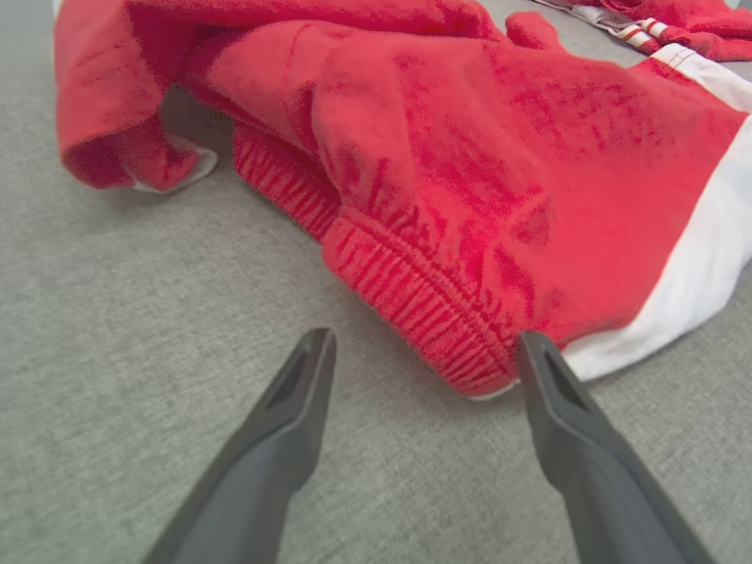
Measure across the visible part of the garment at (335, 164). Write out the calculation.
Physical size ≈ 22.5 cm
Opposite edges: (57, 99), (745, 260)
Apparent size = √((745 − 57)² + (260 − 99)²) = 707 px
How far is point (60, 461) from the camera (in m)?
0.104
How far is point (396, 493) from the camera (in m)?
0.114
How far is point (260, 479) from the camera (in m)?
0.069
